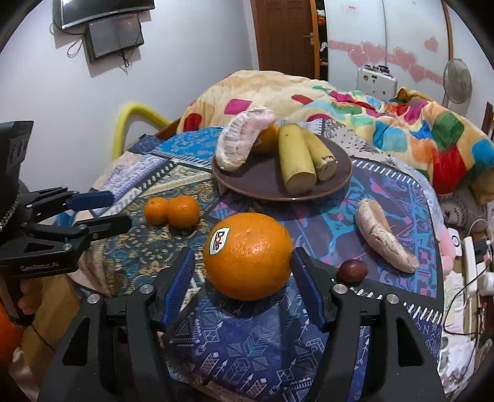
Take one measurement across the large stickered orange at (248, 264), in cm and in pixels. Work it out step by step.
Real size ≈ 6.2 cm
Edges: (248, 212), (248, 301)
Size in pixels = 301 - 212 = 89 px
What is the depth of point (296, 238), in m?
0.177
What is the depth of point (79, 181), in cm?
86.2
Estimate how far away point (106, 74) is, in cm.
76.3
